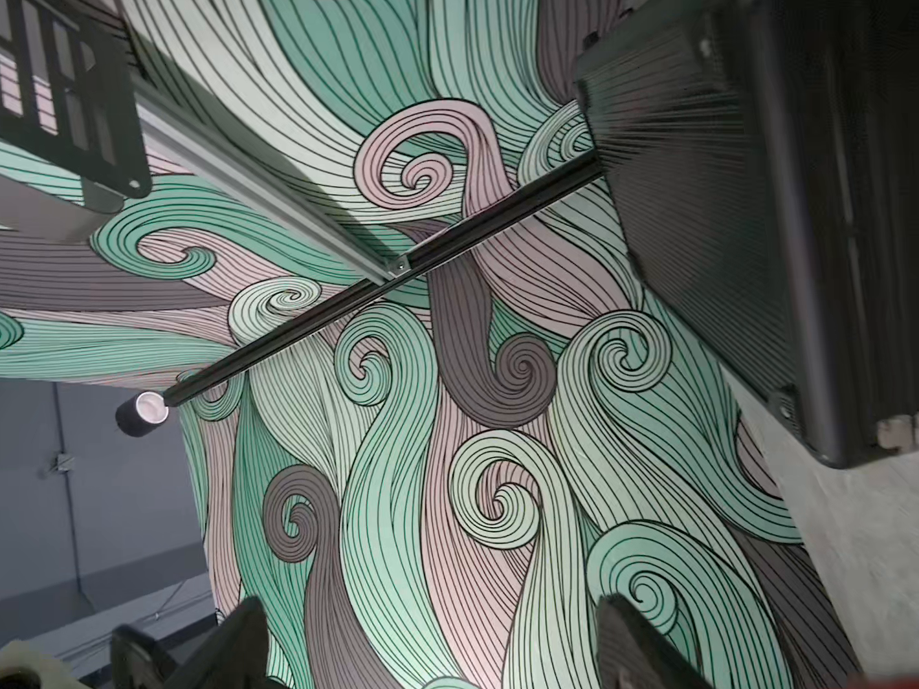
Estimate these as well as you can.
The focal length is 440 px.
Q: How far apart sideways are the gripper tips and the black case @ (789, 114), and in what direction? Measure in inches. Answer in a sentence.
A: The arm's lateral step to align the jaws with the black case @ (789, 114) is 4.8 inches to the right.
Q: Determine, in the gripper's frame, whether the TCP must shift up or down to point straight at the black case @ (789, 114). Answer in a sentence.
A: For pointing at the black case @ (789, 114), the required vertical shift in the gripper's frame is up.
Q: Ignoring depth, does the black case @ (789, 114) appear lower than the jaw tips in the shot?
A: No.
